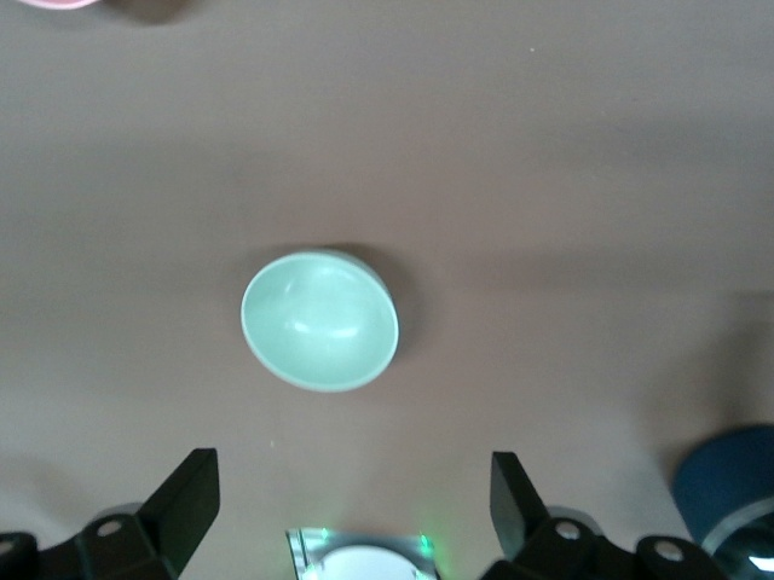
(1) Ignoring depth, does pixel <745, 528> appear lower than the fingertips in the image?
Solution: Yes.
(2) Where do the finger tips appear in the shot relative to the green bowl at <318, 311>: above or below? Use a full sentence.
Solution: The finger tips appear below the green bowl at <318, 311> in the shot.
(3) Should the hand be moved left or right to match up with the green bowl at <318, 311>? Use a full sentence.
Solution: Relative to my fingers, the green bowl at <318, 311> is on my left.
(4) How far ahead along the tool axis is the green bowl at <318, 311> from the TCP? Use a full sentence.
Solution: Ignoring sideways offset, the green bowl at <318, 311> is ahead of the fingertips along the gripper's pointing direction by 28.4 cm.
